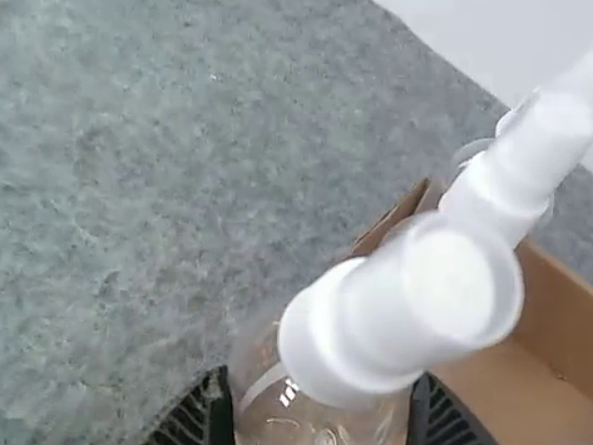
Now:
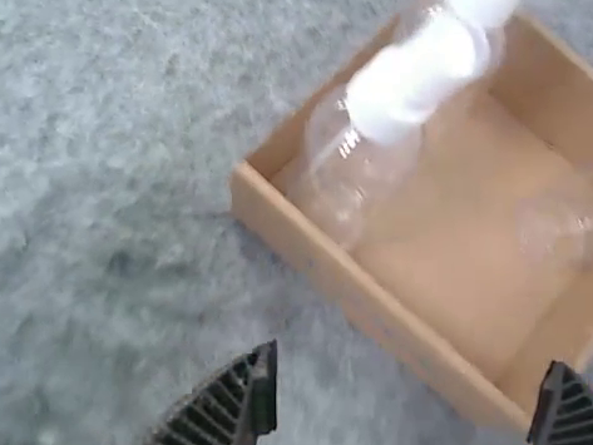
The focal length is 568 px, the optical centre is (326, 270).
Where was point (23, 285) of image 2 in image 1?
out of view
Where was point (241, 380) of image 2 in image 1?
on the gripper
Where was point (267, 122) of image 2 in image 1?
[221, 351]
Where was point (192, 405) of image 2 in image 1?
on the gripper
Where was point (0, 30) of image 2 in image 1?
out of view
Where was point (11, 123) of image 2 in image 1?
out of view
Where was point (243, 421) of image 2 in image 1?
on the gripper
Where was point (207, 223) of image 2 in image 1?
out of view
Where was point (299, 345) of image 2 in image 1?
out of view
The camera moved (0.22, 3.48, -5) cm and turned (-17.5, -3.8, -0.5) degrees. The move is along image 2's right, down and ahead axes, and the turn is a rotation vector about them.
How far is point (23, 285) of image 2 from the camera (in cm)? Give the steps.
Match in image 1: out of view, so can't triangulate
Estimated depth ≈ 24.8 cm
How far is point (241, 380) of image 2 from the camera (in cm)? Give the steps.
Match in image 1: it moves with the camera, so can't triangulate
Estimated depth ≈ 11.9 cm
